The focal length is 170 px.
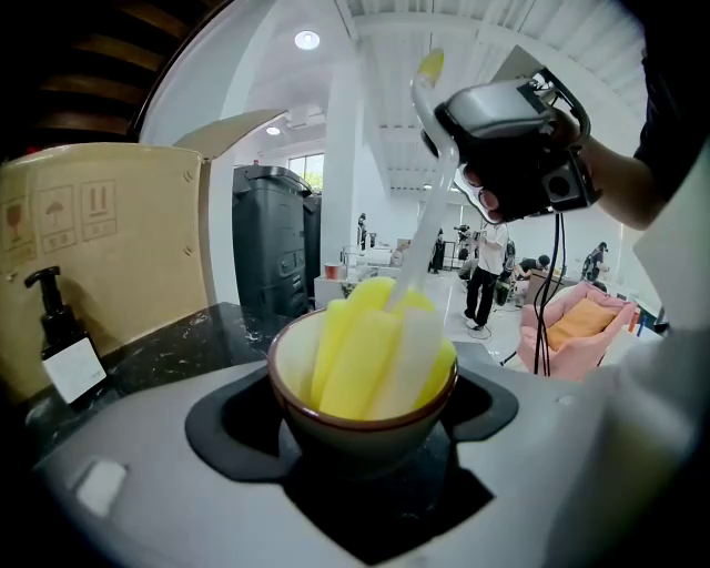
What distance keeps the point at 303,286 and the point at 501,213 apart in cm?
109.7

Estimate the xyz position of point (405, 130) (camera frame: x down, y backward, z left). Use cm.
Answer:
(-245.8, -215.3, -80.6)

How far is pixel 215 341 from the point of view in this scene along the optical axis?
0.605 ft

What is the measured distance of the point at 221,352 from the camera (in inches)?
6.59

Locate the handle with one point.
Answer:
[445, 159]

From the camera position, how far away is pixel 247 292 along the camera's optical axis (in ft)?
2.36

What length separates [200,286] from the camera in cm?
25.3

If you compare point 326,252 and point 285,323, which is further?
point 326,252

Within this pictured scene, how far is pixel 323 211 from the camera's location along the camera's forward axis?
1.15m

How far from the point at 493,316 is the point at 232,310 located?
2.98 metres

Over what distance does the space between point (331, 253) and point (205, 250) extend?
84.4 centimetres

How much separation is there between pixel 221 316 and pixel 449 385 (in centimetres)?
34.0

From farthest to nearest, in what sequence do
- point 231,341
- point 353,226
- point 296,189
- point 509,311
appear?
1. point 509,311
2. point 353,226
3. point 296,189
4. point 231,341

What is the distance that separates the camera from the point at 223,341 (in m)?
0.19

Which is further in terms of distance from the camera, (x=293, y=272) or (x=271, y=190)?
(x=293, y=272)

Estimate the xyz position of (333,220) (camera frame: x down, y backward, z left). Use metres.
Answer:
(-0.425, -1.152, 0.165)

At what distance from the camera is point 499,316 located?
2086 millimetres

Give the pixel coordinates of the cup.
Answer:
(361, 446)

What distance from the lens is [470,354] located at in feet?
0.60
